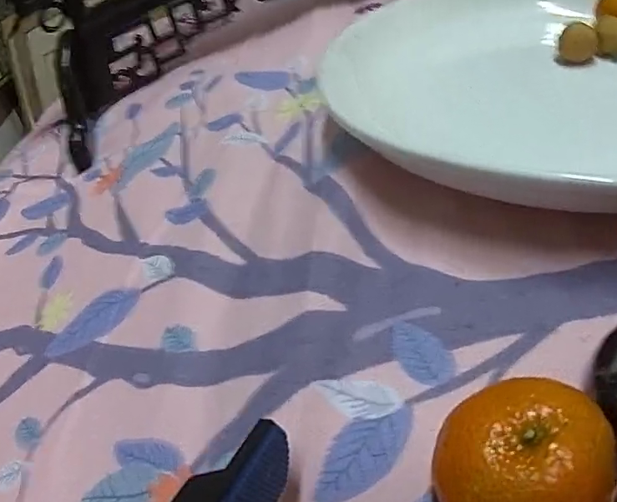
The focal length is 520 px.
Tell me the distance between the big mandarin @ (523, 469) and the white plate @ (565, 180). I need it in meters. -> The actual distance between the big mandarin @ (523, 469) and the white plate @ (565, 180) is close to 0.088 m.
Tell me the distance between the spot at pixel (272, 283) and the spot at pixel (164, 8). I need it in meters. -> The actual distance between the spot at pixel (272, 283) and the spot at pixel (164, 8) is close to 0.300 m.
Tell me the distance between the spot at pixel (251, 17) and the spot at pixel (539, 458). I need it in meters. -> The actual distance between the spot at pixel (251, 17) and the spot at pixel (539, 458) is close to 0.433 m.
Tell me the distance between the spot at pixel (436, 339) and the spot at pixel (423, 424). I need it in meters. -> The actual distance between the spot at pixel (436, 339) and the spot at pixel (423, 424) is close to 0.030 m.
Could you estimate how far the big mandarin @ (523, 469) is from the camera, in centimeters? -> The distance between the lens and the big mandarin @ (523, 469) is 9.4 cm.
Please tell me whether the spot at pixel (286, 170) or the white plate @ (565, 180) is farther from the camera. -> Comparing the white plate @ (565, 180) and the spot at pixel (286, 170), the more distant object is the spot at pixel (286, 170).
